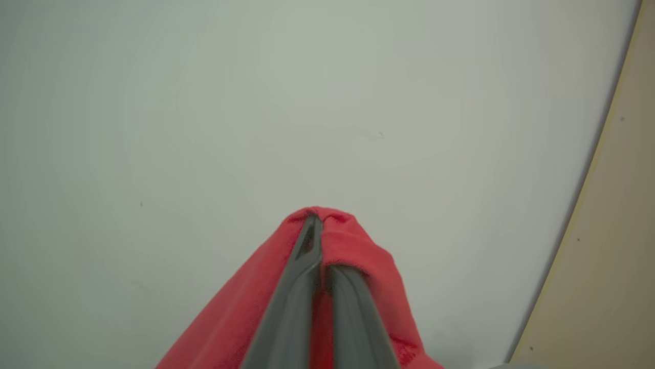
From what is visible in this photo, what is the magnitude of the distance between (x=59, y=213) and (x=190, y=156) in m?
0.23

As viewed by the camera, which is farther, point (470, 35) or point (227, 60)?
point (470, 35)

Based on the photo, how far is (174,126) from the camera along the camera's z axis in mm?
420

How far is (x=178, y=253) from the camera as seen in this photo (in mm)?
464

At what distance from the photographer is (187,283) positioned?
18.85 inches

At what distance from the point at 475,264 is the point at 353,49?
0.60m

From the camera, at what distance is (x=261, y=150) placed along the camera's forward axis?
1.530ft

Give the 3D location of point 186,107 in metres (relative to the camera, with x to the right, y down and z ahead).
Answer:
(-0.237, -0.165, 0.419)

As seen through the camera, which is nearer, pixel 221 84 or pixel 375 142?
pixel 221 84

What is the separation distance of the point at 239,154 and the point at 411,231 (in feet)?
1.35

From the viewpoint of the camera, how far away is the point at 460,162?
0.58 m

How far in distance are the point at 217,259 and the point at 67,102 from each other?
1.136 feet

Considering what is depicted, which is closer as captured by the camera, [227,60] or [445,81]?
[227,60]

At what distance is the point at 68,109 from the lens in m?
0.37

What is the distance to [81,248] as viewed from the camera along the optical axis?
0.41 metres

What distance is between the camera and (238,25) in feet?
1.37

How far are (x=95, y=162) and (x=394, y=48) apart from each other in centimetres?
56.3

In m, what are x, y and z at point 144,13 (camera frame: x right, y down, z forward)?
(-0.285, -0.300, 0.374)

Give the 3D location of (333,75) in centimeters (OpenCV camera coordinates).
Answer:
(1.3, -24.0, 46.0)

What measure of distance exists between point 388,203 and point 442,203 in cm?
14.4

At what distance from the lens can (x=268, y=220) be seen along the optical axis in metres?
0.50
